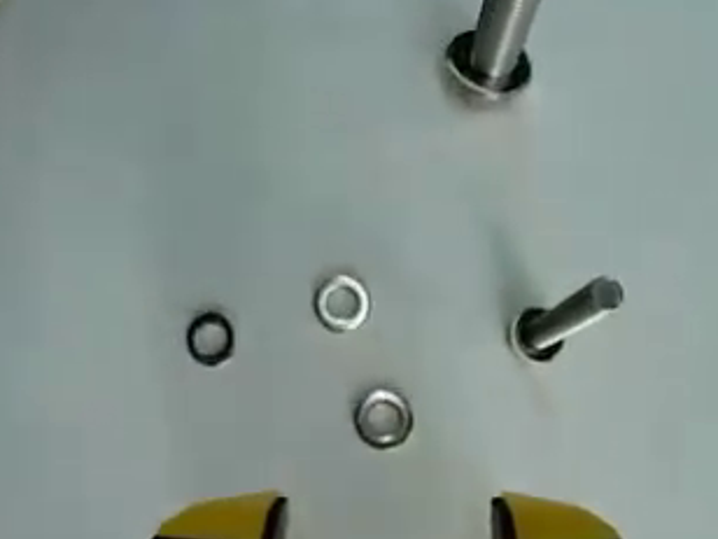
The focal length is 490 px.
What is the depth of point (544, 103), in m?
0.194
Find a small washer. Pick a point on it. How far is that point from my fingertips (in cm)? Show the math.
Where the fingertips would meet: at (383, 508), depth: about 12.5 cm
Small washer: at (343, 302), depth: about 16.7 cm
Forward = object depth - fingertip depth = 16.7 - 12.5 = 4.2 cm
Right of the fingertips: about -1.2 cm
Down from the fingertips: about -5.5 cm
Total distance = sqrt(forward^2 + right^2 + down^2) = sqrt(4.2^2 + (-1.2)^2 + (-5.5)^2) = 7.0 cm
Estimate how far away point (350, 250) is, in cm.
17.3
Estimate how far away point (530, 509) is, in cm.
9.3
